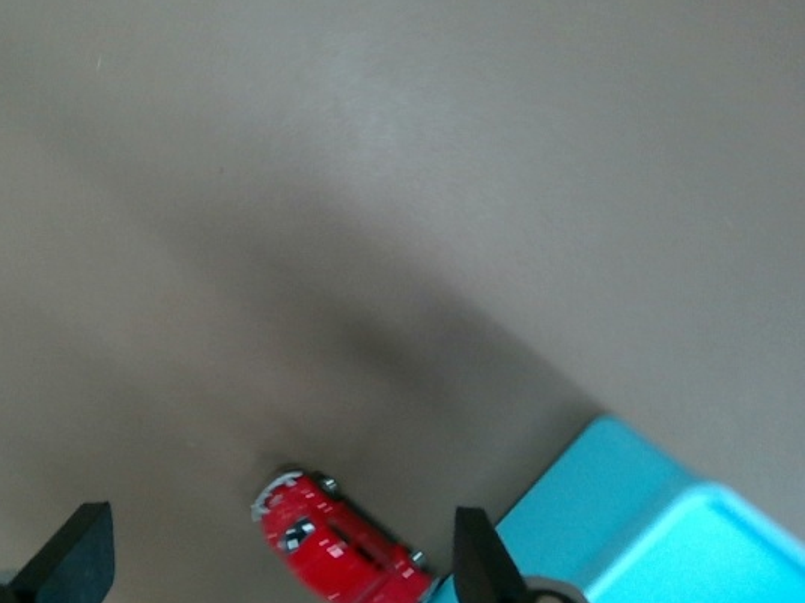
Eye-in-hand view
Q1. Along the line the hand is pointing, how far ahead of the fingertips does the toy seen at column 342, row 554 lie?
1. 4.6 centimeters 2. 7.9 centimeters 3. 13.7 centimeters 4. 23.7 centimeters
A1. 3.

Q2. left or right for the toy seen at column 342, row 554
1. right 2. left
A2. 1.

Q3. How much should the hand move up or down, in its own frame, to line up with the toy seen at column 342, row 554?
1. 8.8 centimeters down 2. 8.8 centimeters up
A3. 1.

